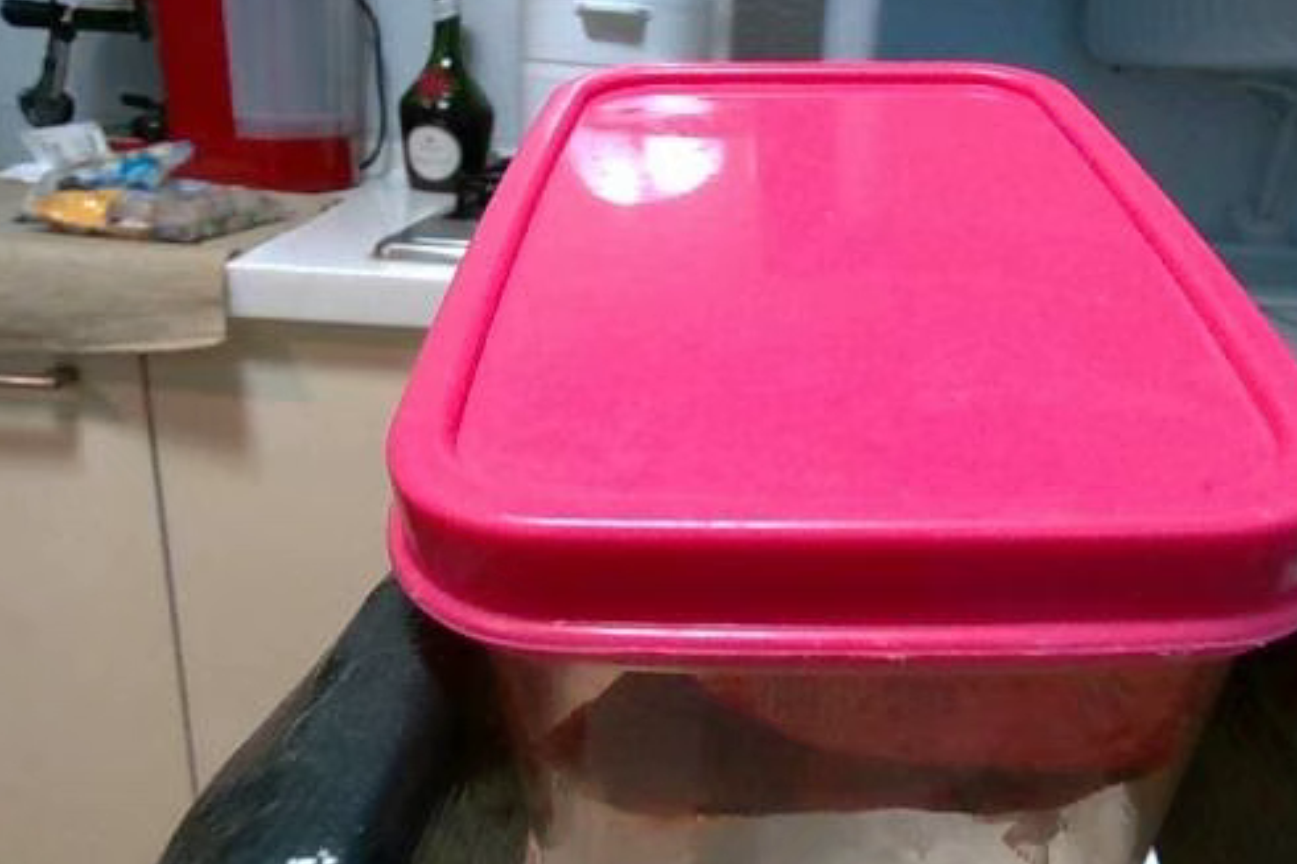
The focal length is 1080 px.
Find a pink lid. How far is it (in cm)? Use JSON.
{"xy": [830, 363], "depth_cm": 7.6}
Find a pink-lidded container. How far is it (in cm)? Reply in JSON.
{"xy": [859, 468], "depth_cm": 6.5}
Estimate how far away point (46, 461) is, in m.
0.756
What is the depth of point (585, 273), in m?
0.088
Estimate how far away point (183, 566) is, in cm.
78.5
